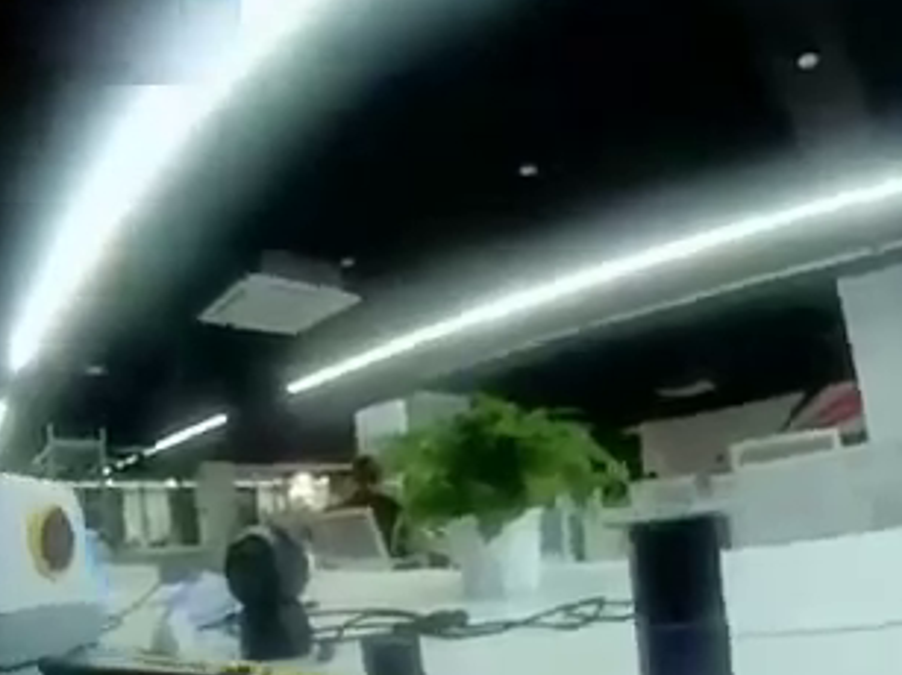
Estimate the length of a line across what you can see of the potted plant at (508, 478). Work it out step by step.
Actual size ≈ 28.4 cm
Endpoints: (439, 536), (574, 424)
Size in pixels = sqrt((574 - 439)^2 + (536 - 424)^2) = 175 px
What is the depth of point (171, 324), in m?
4.084
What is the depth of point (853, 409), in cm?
491.9
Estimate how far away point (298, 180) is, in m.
2.972
